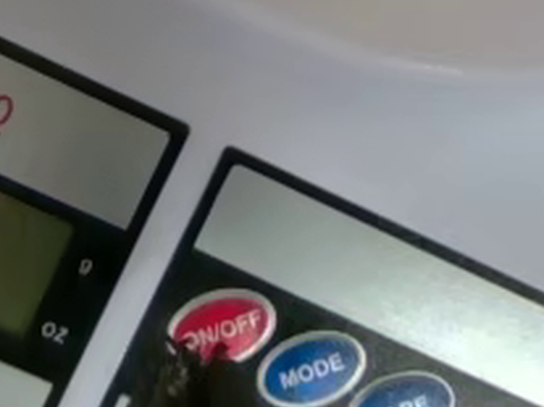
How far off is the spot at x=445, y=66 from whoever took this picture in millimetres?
113
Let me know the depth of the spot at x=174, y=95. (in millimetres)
117
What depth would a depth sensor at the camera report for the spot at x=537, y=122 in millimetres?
125
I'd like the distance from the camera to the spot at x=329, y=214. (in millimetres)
123
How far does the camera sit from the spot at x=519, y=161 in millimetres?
125
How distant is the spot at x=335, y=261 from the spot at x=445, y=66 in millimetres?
32
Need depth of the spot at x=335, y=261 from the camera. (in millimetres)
124
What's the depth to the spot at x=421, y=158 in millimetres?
123
